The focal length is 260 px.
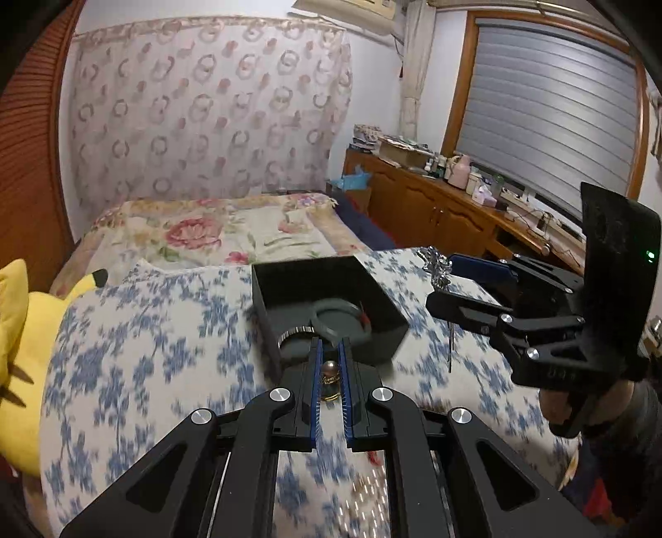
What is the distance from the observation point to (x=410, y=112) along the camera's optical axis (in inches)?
68.79

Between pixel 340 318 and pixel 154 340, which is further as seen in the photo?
pixel 340 318

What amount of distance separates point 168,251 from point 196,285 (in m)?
0.663

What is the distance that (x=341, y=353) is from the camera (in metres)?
0.109

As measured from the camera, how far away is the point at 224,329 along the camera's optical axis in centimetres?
25.9

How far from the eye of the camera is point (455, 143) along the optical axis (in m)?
1.649

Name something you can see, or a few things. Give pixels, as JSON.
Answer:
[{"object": "bed", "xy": [104, 373]}, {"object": "brownish bead", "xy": [330, 373]}, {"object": "greenish bangle", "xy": [331, 305]}, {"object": "yellow plush toy", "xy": [17, 356]}, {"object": "open black box", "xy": [377, 332]}]

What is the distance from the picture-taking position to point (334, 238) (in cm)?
107.8

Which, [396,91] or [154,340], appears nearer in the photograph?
[154,340]

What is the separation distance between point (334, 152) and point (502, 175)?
1442mm

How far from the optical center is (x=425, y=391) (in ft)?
0.779

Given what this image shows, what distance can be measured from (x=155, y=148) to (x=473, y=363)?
6.925ft

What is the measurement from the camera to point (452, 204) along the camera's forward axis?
134.4 centimetres

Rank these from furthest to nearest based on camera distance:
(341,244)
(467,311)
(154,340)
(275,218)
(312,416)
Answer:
1. (275,218)
2. (341,244)
3. (154,340)
4. (467,311)
5. (312,416)

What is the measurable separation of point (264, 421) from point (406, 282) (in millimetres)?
361

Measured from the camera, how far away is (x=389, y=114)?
6.554ft

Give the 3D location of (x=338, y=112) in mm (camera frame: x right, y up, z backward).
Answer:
(64, 1441, -1830)

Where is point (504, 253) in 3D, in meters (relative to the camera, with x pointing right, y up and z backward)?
(0.916, 0.148, -1.107)
